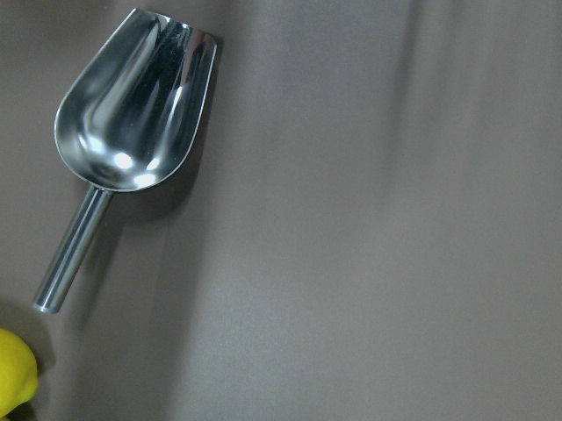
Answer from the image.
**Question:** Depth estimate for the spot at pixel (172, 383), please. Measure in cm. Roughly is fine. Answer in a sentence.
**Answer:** The spot at pixel (172, 383) lies at roughly 34 centimetres from the camera.

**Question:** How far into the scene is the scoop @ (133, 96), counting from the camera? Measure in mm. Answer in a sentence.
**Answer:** In this image, the depth of the scoop @ (133, 96) is roughly 302 millimetres.

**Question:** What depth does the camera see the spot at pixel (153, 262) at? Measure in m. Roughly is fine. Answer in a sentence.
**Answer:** In this image, the depth of the spot at pixel (153, 262) is roughly 0.34 metres.

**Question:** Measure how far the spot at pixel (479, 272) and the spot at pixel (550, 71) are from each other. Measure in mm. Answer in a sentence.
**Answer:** The distance from the spot at pixel (479, 272) to the spot at pixel (550, 71) is 178 millimetres.

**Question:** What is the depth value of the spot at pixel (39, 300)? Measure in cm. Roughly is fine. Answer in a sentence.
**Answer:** From the viewpoint of this photo, the spot at pixel (39, 300) is 28 centimetres away.

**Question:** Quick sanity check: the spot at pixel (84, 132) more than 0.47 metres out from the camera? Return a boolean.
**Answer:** False

